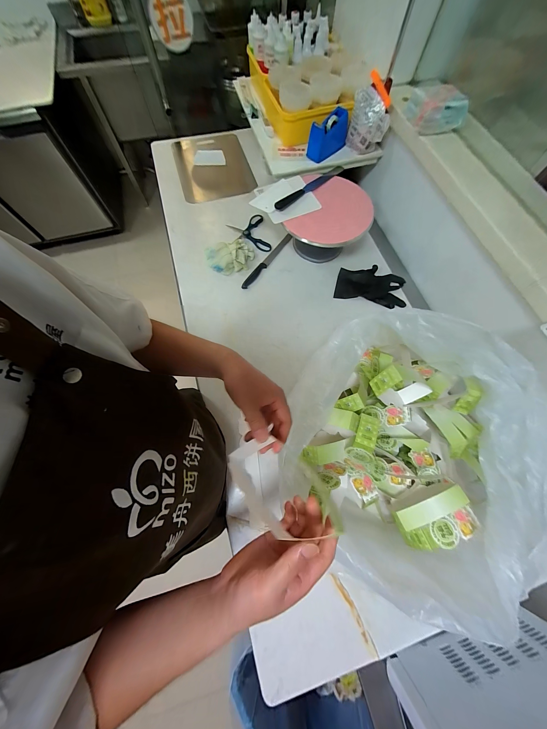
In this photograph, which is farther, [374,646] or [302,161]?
[302,161]

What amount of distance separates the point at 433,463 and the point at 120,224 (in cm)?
228.0

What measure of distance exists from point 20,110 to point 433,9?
1.807m

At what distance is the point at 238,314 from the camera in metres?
0.781

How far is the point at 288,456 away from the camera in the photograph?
1.608 ft

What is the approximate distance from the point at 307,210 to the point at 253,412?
67.3 centimetres

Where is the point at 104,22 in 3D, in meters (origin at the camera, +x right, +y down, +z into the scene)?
(-1.076, -2.183, 1.509)

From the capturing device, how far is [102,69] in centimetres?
137.8

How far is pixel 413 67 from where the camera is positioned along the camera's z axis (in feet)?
2.373

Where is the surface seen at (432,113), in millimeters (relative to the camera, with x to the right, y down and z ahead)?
(406, -641, 605)

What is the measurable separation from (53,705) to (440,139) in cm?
117.3

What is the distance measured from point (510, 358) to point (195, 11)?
2.797 m

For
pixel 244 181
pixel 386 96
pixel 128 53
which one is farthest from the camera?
pixel 128 53

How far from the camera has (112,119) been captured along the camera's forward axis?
62.04 inches

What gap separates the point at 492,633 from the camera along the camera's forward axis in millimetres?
322

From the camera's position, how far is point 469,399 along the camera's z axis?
0.511 metres

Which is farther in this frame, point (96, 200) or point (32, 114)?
point (96, 200)

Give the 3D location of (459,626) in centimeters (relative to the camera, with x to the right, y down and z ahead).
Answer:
(26.5, 37.4, 33.8)

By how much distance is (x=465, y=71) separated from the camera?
71.8cm

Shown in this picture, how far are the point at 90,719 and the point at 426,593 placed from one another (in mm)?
445

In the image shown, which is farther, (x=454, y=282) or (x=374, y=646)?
(x=454, y=282)

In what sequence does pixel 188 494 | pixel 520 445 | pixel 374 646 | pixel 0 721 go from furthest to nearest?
1. pixel 374 646
2. pixel 520 445
3. pixel 188 494
4. pixel 0 721

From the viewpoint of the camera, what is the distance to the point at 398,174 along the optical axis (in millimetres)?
812
